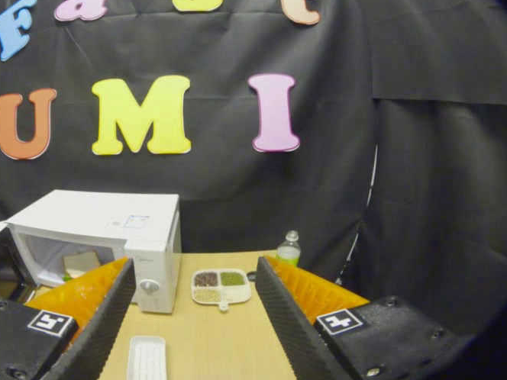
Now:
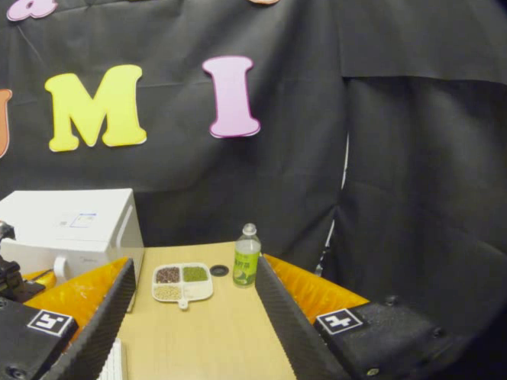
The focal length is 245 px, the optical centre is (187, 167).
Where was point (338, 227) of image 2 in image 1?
[361, 240]
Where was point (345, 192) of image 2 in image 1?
[370, 208]
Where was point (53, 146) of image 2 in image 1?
[96, 149]
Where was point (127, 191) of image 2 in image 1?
[175, 197]
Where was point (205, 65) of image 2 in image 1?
[251, 81]
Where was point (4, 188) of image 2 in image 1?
[42, 187]
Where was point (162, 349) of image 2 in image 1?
[202, 349]
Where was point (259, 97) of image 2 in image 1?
[300, 114]
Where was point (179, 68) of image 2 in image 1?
[225, 82]
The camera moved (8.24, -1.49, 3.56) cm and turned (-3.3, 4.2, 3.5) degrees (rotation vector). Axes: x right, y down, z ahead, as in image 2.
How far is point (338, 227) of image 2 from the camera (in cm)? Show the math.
Match in image 1: (361, 240)
Lens distortion: too large to triangulate
Depth by eye: about 84.3 cm
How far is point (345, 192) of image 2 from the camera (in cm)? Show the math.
Match in image 1: (370, 208)
Lens distortion: too large to triangulate
Depth by eye: about 80.1 cm
